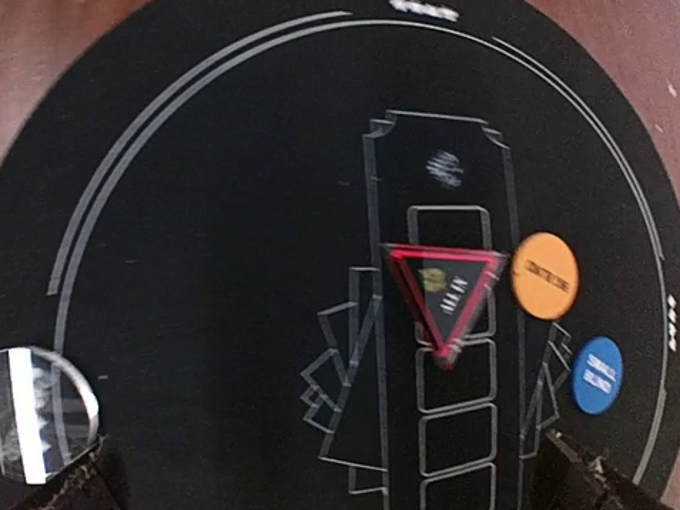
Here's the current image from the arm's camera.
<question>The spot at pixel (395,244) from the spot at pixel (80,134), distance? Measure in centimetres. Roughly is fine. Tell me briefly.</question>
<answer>The spot at pixel (395,244) and the spot at pixel (80,134) are 16 cm apart.</answer>
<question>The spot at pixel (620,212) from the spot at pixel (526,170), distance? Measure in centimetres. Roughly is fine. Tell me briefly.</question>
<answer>The spot at pixel (620,212) and the spot at pixel (526,170) are 9 cm apart.</answer>
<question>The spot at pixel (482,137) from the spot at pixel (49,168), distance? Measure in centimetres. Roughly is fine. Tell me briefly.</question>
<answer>The spot at pixel (482,137) and the spot at pixel (49,168) are 22 cm apart.</answer>
